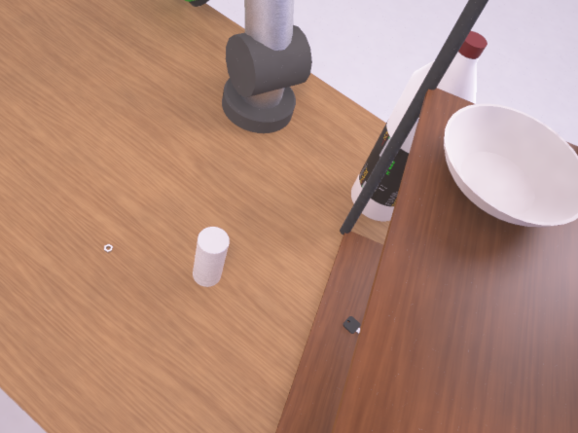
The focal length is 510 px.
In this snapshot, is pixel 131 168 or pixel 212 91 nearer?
pixel 131 168

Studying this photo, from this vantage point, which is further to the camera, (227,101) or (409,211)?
(227,101)

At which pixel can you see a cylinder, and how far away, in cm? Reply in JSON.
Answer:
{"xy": [210, 256], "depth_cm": 61.0}

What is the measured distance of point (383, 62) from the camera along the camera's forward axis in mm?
2410

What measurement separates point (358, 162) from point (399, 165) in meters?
0.168

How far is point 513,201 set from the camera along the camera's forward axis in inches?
18.32

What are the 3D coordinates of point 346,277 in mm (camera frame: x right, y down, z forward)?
(82, 87, 725)

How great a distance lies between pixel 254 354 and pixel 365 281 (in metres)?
0.193

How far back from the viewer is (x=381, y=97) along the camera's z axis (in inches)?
89.10

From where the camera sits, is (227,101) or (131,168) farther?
(227,101)

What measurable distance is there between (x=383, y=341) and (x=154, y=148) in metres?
0.540

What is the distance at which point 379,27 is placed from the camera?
8.419 ft

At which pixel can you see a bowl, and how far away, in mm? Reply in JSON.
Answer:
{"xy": [515, 166], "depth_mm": 493}

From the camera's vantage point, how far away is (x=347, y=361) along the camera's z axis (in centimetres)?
65.6

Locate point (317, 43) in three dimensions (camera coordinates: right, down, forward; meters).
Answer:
(0.134, -0.808, 2.382)

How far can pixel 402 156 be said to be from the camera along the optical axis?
687 mm

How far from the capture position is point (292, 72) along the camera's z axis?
78.1 centimetres

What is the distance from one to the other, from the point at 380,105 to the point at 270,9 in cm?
158.7

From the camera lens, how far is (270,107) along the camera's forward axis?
839mm
